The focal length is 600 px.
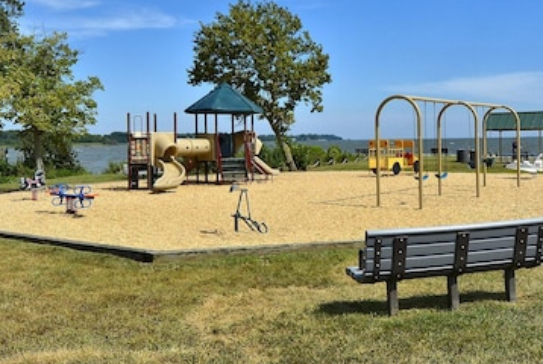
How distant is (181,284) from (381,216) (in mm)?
6525

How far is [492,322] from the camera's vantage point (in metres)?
5.30

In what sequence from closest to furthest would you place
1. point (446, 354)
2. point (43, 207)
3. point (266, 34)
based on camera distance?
point (446, 354) → point (43, 207) → point (266, 34)

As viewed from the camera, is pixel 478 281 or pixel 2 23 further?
pixel 2 23

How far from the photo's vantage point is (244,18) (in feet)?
98.7

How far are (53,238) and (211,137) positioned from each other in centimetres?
1286

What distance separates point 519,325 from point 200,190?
49.7 feet

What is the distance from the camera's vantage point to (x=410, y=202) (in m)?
15.3

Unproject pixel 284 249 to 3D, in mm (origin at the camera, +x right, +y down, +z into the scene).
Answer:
(201, 987, 8868)

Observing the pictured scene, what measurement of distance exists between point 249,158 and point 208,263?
15614 millimetres

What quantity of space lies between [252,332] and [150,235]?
5520mm

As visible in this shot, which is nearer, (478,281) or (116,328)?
(116,328)

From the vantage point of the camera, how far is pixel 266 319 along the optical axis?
18.7 ft

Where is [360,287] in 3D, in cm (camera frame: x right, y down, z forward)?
(102, 119, 681)

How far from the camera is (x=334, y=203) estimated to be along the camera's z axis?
15.2 meters

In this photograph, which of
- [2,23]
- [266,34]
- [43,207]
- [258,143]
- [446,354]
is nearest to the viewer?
[446,354]

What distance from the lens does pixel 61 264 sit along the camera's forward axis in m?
8.46

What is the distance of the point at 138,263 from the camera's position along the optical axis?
27.7 ft

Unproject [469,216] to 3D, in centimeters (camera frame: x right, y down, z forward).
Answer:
(414, 71, 1231)

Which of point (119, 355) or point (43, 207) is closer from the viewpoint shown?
point (119, 355)

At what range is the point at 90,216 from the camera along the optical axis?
1356 cm

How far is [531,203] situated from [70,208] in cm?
1075

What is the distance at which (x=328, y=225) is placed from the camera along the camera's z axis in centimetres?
1136
